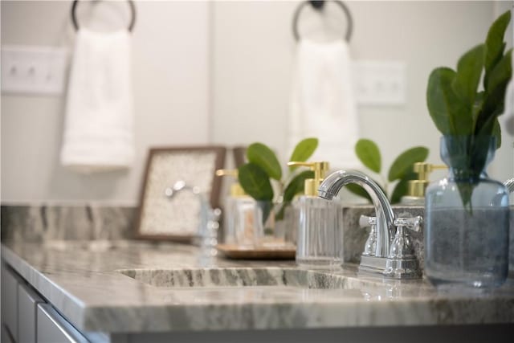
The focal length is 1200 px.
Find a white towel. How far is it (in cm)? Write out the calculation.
Pixel: (99, 104)
Opposite edges: (93, 171), (103, 33)
Apparent size = sqrt((103 - 93)^2 + (171 - 33)^2) = 138 px
Actual size: about 32.2 cm
Depth = focal length * actual size / apparent size = 1200 * 32.2 / 138 = 280.0 cm
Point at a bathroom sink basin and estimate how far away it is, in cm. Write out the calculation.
Pixel: (238, 277)
Opposite edges: (117, 271), (353, 280)
Apparent size = sqrt((353 - 117)^2 + (280 - 271)^2) = 236 px
Actual size: about 41.3 cm
Depth = focal length * actual size / apparent size = 1200 * 41.3 / 236 = 210.0 cm
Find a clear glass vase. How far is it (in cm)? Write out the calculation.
Pixel: (467, 218)
Opposite edges: (467, 136), (467, 285)
Apparent size = 285 - 136 = 149 px
Actual size: about 21.2 cm
Depth = focal length * actual size / apparent size = 1200 * 21.2 / 149 = 170.7 cm
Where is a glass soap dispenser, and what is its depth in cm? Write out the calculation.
Pixel: (317, 223)
Opposite edges: (312, 162), (322, 267)
Apparent size = sqrt((322 - 312)^2 + (267 - 162)^2) = 105 px
Actual size: about 18.5 cm
Depth = focal length * actual size / apparent size = 1200 * 18.5 / 105 = 211.4 cm
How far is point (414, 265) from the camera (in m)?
1.880
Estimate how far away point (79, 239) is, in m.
2.811
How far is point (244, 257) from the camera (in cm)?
229.0
